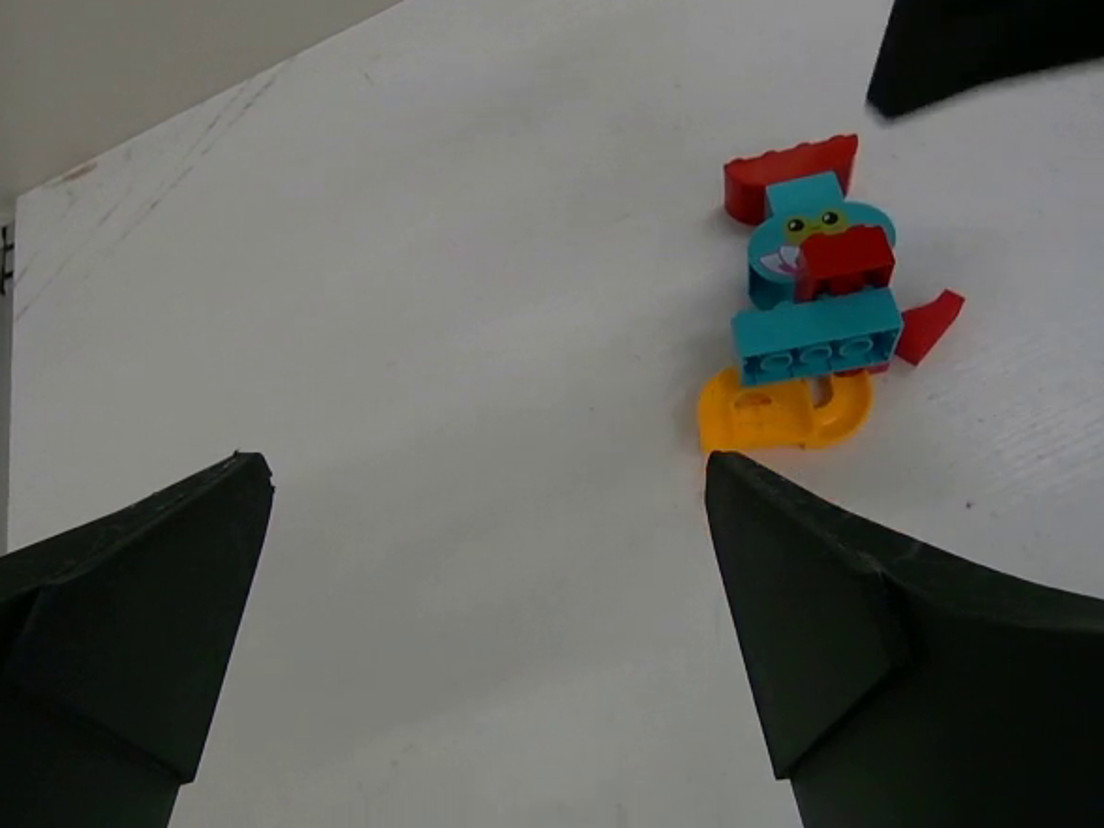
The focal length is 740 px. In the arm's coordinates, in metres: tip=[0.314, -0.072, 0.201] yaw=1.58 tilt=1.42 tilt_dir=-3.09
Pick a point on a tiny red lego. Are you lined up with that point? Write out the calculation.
Tiny red lego: at (928, 322)
Going straight down, the gripper lands at: (620, 641)
Offset right in the picture ≈ 0.147 m
Offset up in the picture ≈ 0.121 m
Picture right, in the arm's axes = (cos(yaw), sin(yaw)) = (cos(1.58), sin(1.58)) = (-0.009, 1.000)
Picture up, in the arm's axes = (-sin(yaw), cos(yaw)) = (-1.000, -0.009)
Move = offset right * picture right + offset up * picture up = 0.147 * (-0.009, 1.000) + 0.121 * (-1.000, -0.009) = (-0.122, 0.146) m
Target = tip + move = (0.314, -0.072) + (-0.122, 0.146) = (0.192, 0.074) m
Distance to move = sqrt((-0.122)^2 + 0.146^2) = 0.190 m
Lined up (within 0.02 m)? 0.190 >= 0.02, so no
